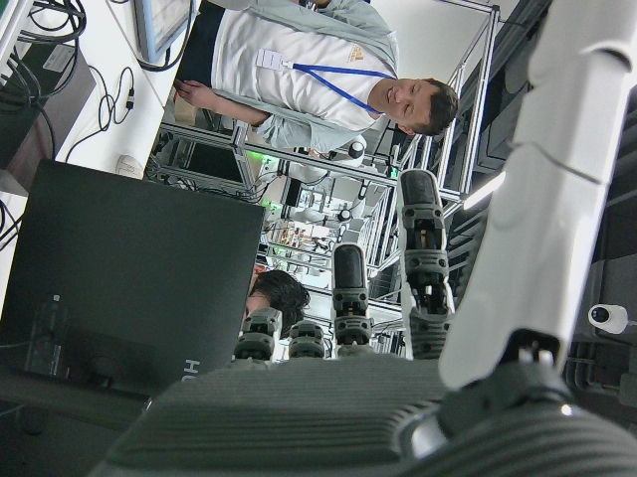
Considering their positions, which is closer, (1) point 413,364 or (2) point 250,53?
(1) point 413,364

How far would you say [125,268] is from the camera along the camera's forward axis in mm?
611

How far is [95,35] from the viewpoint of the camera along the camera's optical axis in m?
0.845

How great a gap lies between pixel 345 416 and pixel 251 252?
1.785ft

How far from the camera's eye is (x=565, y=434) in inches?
2.45

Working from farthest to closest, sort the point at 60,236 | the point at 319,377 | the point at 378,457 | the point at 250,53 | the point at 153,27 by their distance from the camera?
the point at 250,53 > the point at 153,27 > the point at 60,236 > the point at 319,377 > the point at 378,457

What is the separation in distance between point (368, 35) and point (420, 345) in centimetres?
161.8

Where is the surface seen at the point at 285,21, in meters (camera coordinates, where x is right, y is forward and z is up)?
(-0.118, 1.573, 0.753)

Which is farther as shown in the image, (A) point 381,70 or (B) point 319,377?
(A) point 381,70

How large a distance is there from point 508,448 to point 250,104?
172.4cm

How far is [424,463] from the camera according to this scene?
0.216 ft

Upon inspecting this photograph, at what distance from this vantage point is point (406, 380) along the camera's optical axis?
0.090m

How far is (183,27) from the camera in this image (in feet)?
3.818

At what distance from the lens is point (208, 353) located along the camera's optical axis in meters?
0.615

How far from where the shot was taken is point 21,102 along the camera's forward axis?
2.011 ft

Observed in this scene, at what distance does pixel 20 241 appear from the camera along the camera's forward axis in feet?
1.998

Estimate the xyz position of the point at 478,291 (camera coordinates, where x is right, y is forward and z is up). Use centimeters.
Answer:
(2.9, 8.5, -0.9)

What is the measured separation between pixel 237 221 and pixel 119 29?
586mm

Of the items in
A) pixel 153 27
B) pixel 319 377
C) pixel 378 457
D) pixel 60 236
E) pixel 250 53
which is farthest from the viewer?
pixel 250 53

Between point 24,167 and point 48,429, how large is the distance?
36.3 centimetres

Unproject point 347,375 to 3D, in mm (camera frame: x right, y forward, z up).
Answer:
(6, 93, -27)

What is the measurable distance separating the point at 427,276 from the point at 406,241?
0.060 ft

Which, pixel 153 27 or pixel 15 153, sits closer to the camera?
pixel 15 153
